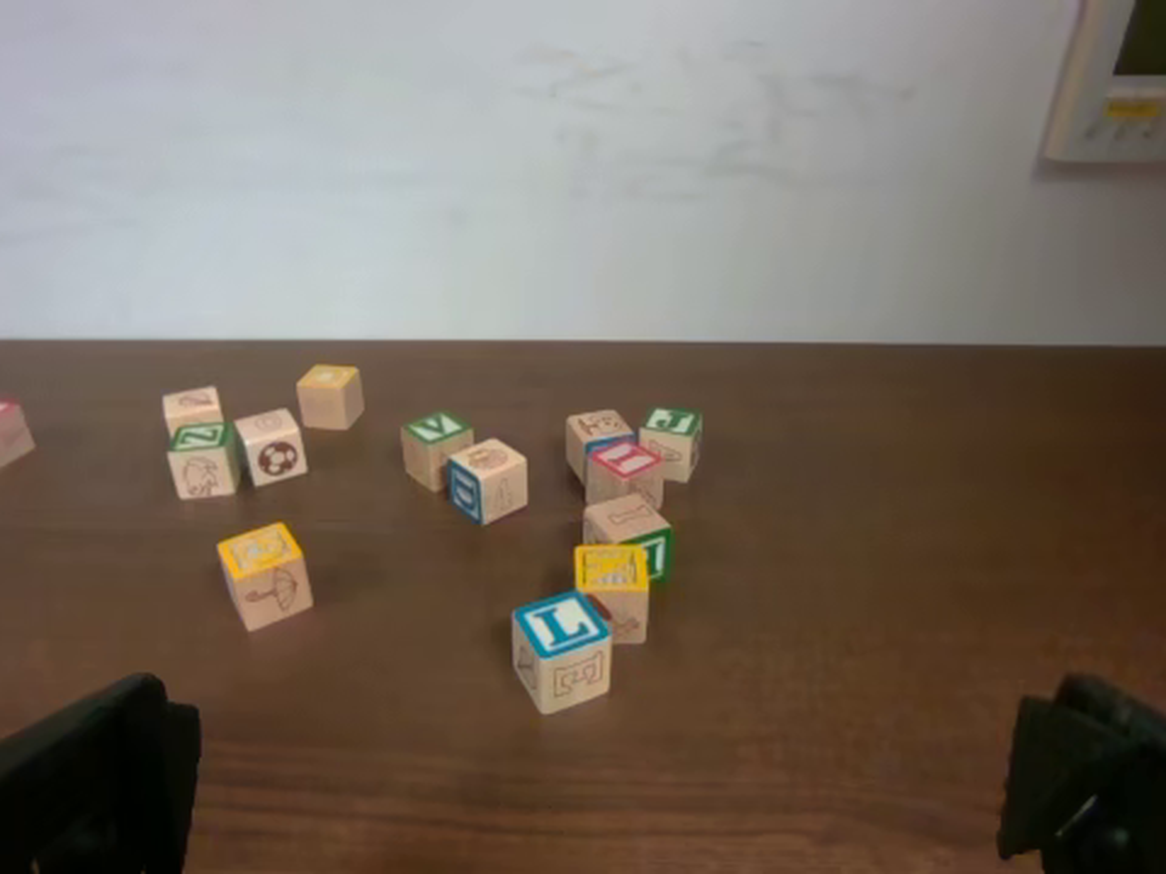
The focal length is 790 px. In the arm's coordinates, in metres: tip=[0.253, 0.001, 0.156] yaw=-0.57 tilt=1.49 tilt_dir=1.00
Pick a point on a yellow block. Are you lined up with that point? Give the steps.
Yellow block: at (263, 547)
Going straight down, the gripper lands: below the image
Offset right in the image ≈ -0.135 m
Offset up in the image ≈ 0.212 m
Image right, in the arm's axes = (cos(yaw), sin(yaw)) = (cos(-0.57), sin(-0.57)) = (0.842, -0.540)
Image up, in the arm's axes = (-sin(yaw), cos(yaw)) = (0.540, 0.842)
Move = offset right * image right + offset up * image up = -0.135 * (0.842, -0.540) + 0.212 * (0.540, 0.842) = (0.001, 0.251) m
Goal = tip + move = (0.253, 0.001) + (0.001, 0.251) = (0.254, 0.252) m
Distance to move = sqrt(0.001^2 + 0.251^2) = 0.251 m
Lined up (within 0.02 m)? 0.251 >= 0.02, so no
